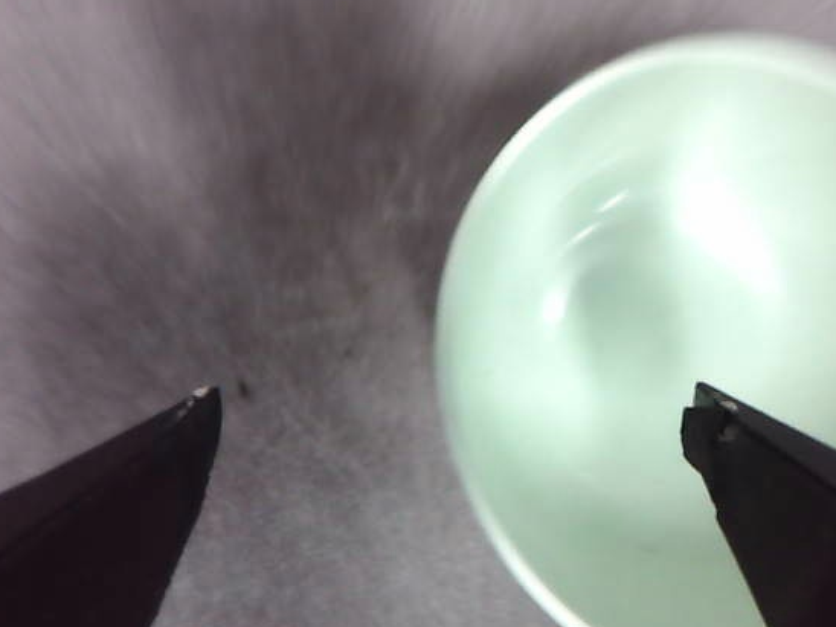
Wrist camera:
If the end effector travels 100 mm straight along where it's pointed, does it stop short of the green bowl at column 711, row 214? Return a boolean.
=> false
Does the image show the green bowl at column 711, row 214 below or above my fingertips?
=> above
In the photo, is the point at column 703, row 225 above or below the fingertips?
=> above
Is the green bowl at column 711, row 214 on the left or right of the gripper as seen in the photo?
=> right
